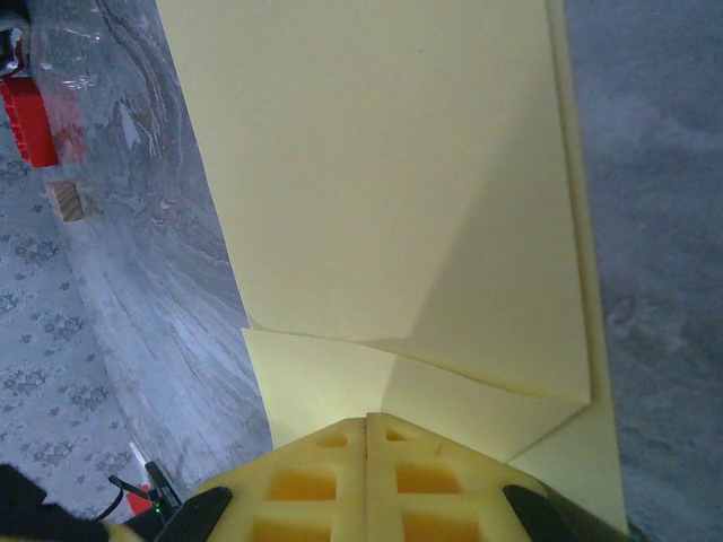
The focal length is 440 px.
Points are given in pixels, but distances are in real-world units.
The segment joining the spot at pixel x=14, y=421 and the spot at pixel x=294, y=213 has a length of 28.4in.
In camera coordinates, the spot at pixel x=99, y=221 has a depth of 11.8in.
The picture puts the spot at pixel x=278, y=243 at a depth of 4.1in.
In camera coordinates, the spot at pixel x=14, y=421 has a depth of 23.7in.
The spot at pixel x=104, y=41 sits 6.6in from the camera.
